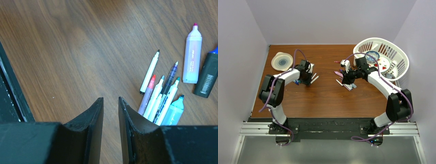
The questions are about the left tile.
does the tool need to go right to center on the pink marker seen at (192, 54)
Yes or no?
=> yes
